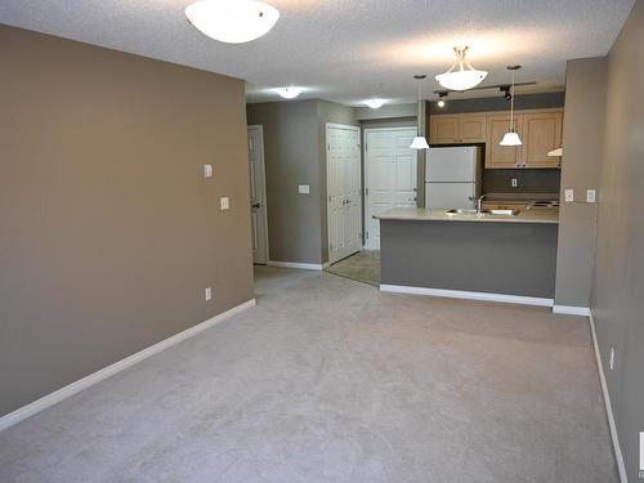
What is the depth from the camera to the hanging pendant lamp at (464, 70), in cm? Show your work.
Edges: (434, 76), (469, 51)
Actual size across the line of sight ~ 27.9 cm
Apparent size = sqrt((469 - 434)**2 + (76 - 51)**2) = 43 px
Focal length ~ 490 px
Distance from the camera = focal length * actual size / apparent size = 490 * 27.9 / 43 = 317.9 cm
